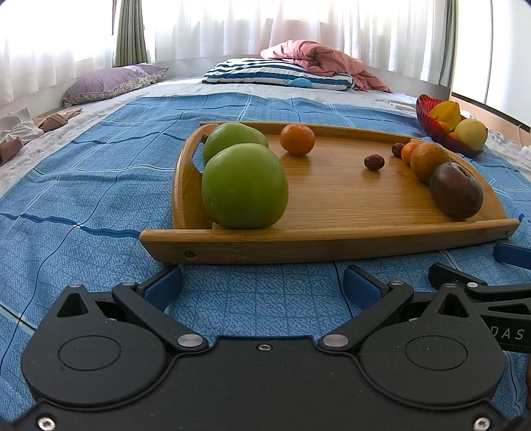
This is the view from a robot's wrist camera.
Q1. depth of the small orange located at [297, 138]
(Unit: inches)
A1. 10.8 in from the camera.

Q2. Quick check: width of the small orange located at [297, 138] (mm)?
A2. Maybe 41 mm.

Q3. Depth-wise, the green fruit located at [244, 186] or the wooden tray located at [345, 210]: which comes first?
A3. It's the green fruit.

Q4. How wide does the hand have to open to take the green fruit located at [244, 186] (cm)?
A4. Around 5.3 cm across.

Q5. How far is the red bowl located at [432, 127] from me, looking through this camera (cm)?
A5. Looks like 44.9 cm.

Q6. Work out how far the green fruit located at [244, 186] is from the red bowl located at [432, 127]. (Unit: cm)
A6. Roughly 53.0 cm.

